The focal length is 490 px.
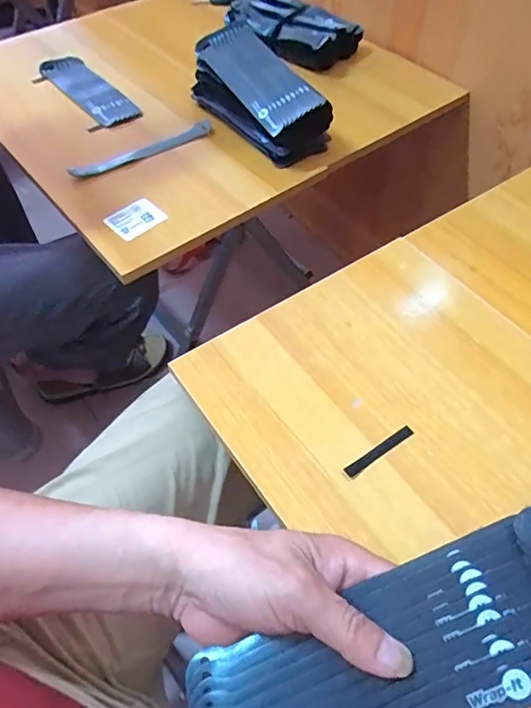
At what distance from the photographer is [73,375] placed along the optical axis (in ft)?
3.159

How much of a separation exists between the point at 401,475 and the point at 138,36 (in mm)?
917

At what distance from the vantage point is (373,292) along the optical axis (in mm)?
506

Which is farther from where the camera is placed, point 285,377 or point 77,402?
point 77,402

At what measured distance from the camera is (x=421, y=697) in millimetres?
237

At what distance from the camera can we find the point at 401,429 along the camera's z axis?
416 mm

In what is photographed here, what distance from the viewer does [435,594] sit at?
0.255 metres

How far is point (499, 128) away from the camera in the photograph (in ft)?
2.305

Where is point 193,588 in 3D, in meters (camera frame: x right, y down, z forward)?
(-0.038, 0.124, 0.262)

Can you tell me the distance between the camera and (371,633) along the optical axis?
24.1cm

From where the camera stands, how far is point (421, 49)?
2.443ft

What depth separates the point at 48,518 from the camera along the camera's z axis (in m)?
0.294

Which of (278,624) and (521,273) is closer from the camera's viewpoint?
(278,624)

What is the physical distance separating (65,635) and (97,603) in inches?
5.02

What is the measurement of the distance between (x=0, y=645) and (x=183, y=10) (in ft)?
3.267

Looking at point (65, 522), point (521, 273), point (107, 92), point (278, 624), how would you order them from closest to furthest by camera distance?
point (278, 624), point (65, 522), point (521, 273), point (107, 92)

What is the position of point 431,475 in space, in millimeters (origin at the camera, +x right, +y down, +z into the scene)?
(135, 99, 402)

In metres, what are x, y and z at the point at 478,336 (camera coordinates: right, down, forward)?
(0.201, -0.016, 0.466)

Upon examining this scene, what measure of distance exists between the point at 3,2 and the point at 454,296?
161.2cm

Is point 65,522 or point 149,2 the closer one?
point 65,522

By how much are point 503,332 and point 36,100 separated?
2.501 ft

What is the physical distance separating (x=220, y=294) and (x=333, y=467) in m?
0.645

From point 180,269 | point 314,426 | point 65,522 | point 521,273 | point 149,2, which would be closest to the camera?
point 65,522
